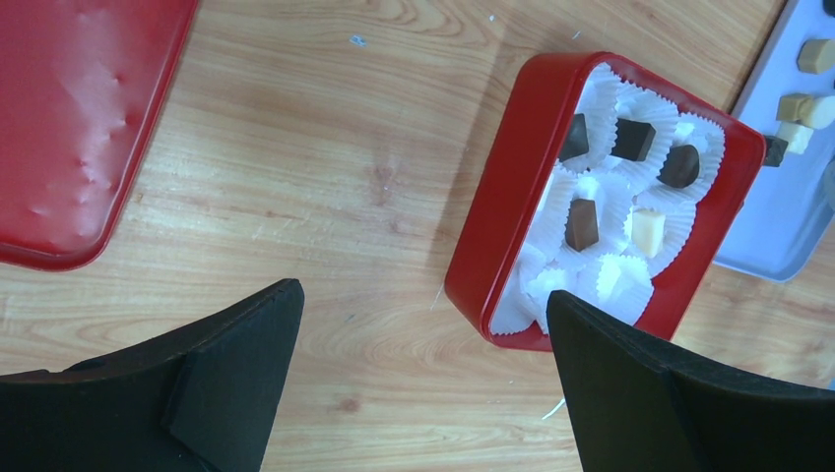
Input: Left or right: which way does the red lid near (91, 51) travel to reach the red box near (532, 133) in this shot?
(a) right
(b) left
Output: a
Input: To get to the red lid near (91, 51), does the red box near (532, 133) need to travel up or down in the frame?
(a) up
(b) down
Output: a
